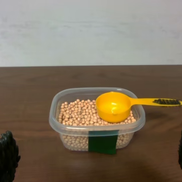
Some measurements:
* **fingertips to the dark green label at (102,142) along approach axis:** 5.5 inches
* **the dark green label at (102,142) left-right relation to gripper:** Right
